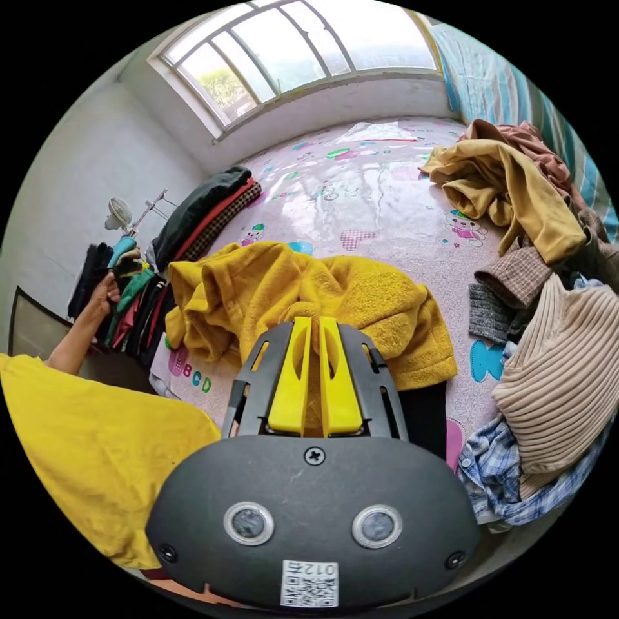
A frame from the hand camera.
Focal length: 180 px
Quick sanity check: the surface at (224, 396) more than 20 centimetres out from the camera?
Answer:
Yes
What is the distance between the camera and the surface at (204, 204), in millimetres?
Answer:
620 millimetres
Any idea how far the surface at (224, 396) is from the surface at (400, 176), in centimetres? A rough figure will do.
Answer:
85 centimetres
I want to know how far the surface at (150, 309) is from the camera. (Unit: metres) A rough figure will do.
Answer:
0.61 metres
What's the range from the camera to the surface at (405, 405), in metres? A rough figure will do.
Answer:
0.24 metres
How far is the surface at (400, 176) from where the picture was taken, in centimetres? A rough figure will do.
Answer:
47 centimetres
